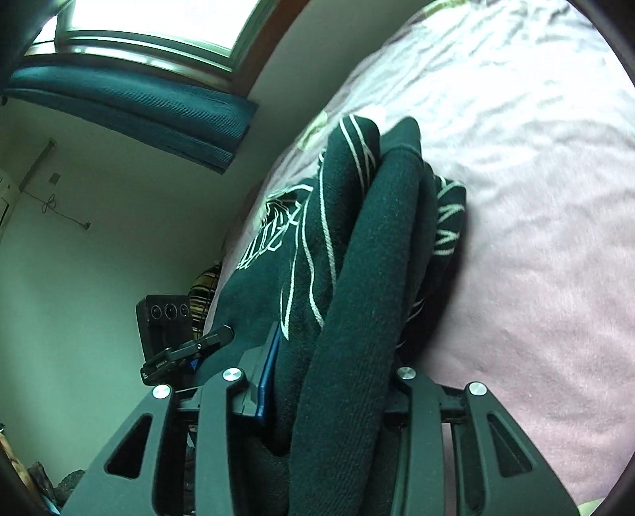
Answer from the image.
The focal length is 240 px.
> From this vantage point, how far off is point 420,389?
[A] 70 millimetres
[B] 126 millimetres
A
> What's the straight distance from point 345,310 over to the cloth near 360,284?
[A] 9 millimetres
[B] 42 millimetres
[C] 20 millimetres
A
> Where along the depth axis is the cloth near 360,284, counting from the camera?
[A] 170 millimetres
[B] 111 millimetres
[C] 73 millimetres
C
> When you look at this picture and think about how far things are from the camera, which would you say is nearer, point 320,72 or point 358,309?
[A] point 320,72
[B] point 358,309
B
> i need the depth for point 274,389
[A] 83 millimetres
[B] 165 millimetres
A
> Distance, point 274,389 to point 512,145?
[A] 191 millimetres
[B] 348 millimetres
A
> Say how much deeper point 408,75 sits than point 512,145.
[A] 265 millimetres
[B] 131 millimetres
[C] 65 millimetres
B
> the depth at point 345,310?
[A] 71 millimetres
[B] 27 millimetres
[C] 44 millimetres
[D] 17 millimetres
A
